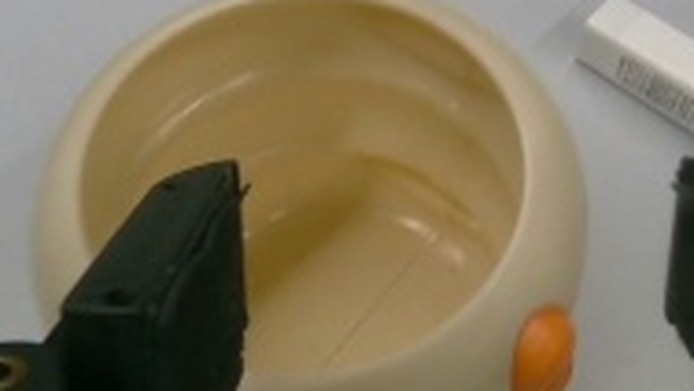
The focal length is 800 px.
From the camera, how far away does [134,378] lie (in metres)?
0.071

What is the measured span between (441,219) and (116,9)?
0.483 ft

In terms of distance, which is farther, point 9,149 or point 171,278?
point 9,149

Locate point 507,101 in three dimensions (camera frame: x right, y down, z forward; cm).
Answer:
(2.9, -1.7, 14.4)

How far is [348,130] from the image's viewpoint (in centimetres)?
19.6

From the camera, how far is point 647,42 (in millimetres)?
251

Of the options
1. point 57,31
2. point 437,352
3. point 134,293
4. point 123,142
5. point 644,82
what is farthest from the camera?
point 57,31

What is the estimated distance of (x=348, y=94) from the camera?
18.4 centimetres

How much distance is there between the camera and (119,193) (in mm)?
153

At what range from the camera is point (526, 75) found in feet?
0.492

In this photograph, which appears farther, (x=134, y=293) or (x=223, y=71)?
(x=223, y=71)

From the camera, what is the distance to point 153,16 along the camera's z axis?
29.1cm

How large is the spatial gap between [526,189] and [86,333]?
0.277 feet

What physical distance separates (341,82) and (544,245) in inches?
2.66

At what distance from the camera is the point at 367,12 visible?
0.531 ft

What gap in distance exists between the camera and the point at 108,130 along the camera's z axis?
0.495ft

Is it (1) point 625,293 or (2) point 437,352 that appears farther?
(1) point 625,293

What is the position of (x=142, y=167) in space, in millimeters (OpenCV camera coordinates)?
(-41, -6, 162)

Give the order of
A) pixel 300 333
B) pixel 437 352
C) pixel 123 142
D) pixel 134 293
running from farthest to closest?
pixel 300 333 > pixel 123 142 > pixel 437 352 > pixel 134 293

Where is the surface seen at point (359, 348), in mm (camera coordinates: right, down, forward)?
(4, 43, 226)

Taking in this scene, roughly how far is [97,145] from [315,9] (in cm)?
5.1
